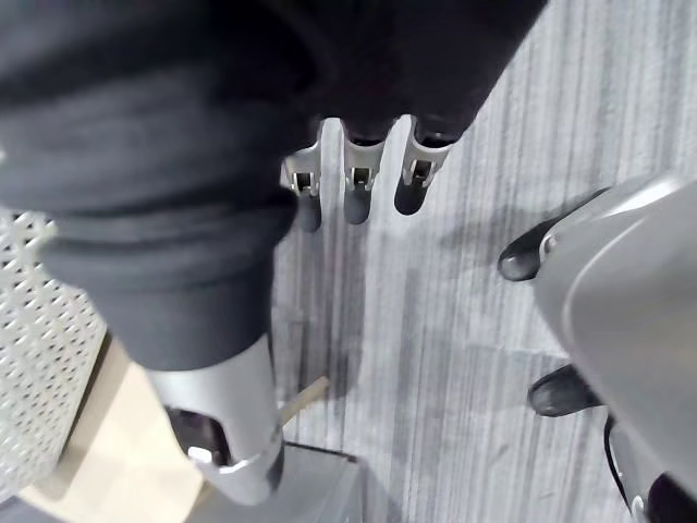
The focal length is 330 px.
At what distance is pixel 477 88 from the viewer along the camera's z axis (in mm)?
81

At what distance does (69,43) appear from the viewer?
1.30 inches

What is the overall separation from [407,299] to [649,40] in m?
0.532

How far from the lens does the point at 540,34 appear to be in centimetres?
50.6

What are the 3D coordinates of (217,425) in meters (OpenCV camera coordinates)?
(-0.025, 0.030, 0.067)

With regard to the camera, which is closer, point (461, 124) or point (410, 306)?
point (461, 124)

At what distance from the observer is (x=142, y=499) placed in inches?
10.76

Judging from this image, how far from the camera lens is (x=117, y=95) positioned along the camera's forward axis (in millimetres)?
37

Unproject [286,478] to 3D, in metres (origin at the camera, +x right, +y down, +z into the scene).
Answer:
(-0.097, 0.370, 0.606)

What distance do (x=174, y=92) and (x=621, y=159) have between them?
0.658 metres

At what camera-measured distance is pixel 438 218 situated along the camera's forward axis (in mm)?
577

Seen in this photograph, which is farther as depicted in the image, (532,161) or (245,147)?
(532,161)

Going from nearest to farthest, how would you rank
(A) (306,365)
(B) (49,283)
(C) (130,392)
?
1. (B) (49,283)
2. (C) (130,392)
3. (A) (306,365)

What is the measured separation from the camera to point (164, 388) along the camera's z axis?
0.062 metres

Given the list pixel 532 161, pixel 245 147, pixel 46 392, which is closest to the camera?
pixel 245 147

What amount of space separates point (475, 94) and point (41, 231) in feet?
0.656

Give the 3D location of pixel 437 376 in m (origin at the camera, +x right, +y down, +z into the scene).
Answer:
(0.179, 0.183, 0.608)

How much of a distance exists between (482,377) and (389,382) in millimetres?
169

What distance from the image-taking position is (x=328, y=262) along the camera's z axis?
25.35 inches

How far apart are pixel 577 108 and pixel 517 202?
0.161 meters

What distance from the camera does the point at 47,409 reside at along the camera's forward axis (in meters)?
0.233

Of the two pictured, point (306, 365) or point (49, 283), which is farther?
point (306, 365)

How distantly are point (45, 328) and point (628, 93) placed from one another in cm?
74.0
